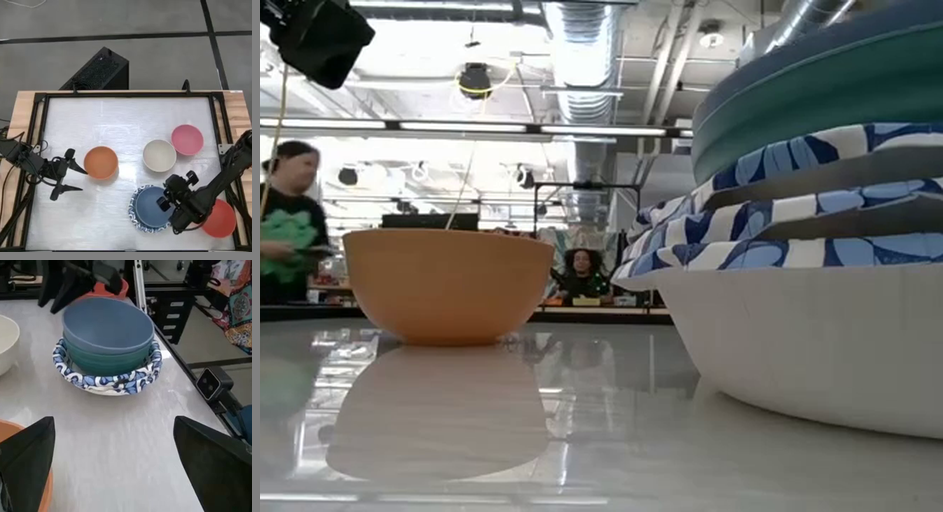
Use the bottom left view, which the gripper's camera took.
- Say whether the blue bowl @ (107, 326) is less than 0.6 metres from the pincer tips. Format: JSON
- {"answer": true}
